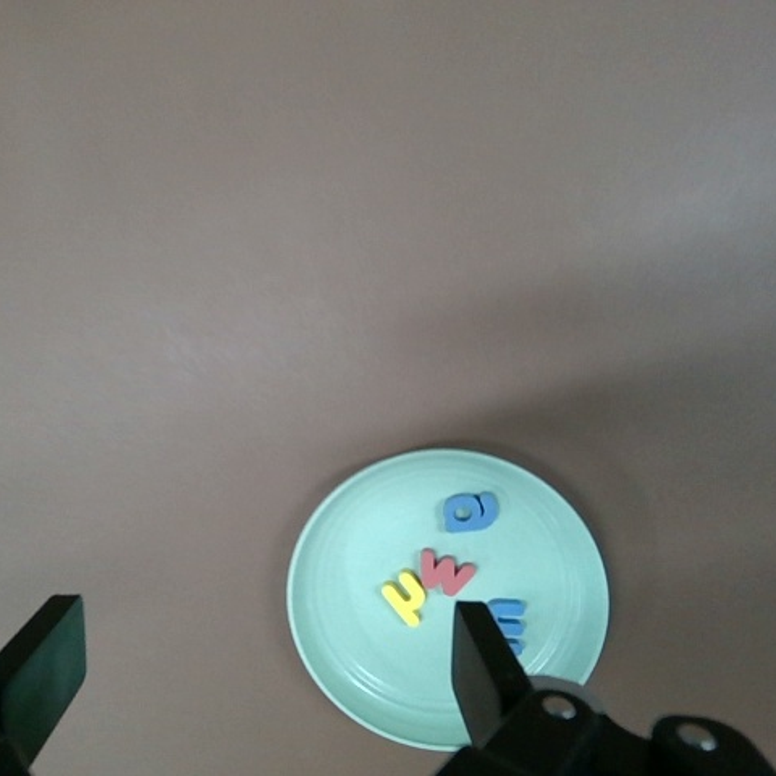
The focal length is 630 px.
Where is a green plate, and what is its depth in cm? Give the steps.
Location: (382, 670)
Endpoints: (304, 663), (581, 519)
Size in the image = sqrt((581 - 304)^2 + (663 - 519)^2) = 312 px
Real size: about 19.9 cm
Distance from the camera = focal length * real size / size in the image = 630 * 19.9 / 312 = 40.2 cm
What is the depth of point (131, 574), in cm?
45.0
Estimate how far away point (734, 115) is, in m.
0.368
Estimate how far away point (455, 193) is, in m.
0.394
